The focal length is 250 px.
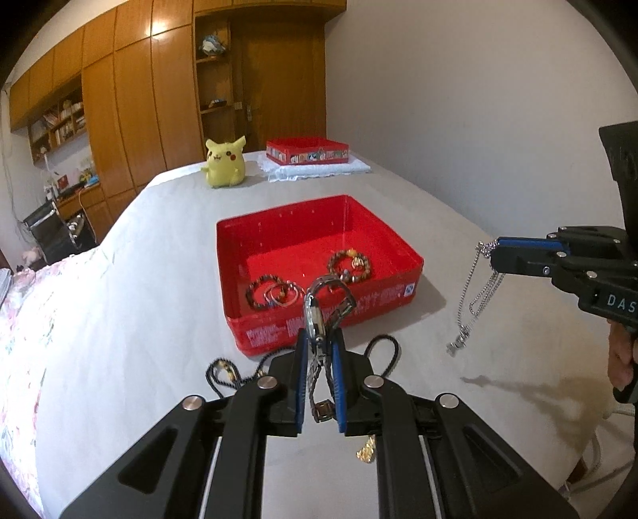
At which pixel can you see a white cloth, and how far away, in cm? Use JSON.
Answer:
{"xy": [319, 170], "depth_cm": 73.7}

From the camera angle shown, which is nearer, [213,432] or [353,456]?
[213,432]

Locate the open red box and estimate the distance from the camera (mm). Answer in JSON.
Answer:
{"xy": [399, 298], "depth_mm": 310}

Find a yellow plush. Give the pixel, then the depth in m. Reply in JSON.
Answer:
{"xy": [225, 162], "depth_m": 0.632}

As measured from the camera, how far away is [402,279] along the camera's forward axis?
0.29 m

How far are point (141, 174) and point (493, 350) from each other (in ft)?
8.20

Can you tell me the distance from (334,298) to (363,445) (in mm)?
157

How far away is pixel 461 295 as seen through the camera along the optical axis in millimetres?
335

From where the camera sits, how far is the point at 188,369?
0.809ft

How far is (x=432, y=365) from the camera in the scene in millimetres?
251

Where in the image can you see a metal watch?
(321, 311)

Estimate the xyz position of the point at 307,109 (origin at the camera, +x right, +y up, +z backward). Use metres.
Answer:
(-0.130, 1.843, -2.334)

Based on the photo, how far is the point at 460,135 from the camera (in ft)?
3.01

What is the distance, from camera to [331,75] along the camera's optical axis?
1951 mm

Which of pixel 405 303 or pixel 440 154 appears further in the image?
pixel 440 154

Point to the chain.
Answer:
(463, 295)

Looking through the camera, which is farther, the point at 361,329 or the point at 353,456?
the point at 361,329

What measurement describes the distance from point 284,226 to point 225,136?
85.19 inches

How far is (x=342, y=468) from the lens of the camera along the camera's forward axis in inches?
6.68

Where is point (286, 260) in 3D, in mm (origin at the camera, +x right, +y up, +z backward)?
(-55, 20, -409)

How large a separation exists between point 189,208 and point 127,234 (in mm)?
194

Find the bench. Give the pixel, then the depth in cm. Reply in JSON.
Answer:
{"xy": [160, 319], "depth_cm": 30.2}

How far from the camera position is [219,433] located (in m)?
0.07
